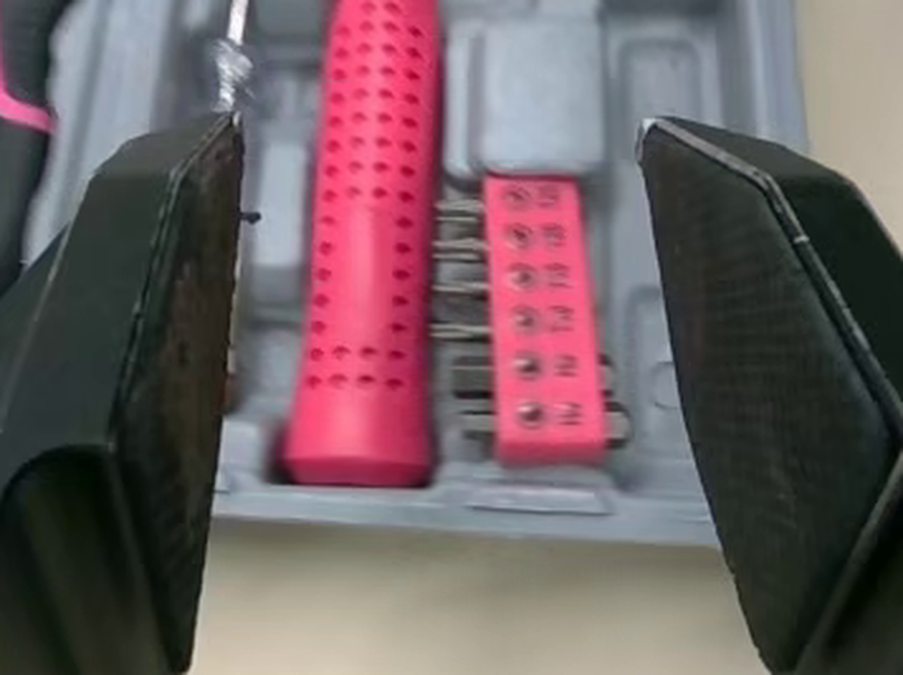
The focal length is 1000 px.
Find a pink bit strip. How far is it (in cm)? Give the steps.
Position in the image: (537, 312)
Edges: (538, 176), (553, 464)
Apparent size = √((553 − 538)² + (464 − 176)²) = 288 px
Actual size ≈ 4.7 cm
Distance = focal length × actual size ÷ apparent size = 1000 × 4.7 ÷ 288 = 16.3 cm
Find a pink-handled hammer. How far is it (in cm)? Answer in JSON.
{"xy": [373, 137], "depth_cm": 17.3}
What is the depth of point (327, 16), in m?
0.193
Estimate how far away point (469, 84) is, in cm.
17.8
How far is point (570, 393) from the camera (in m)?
0.153
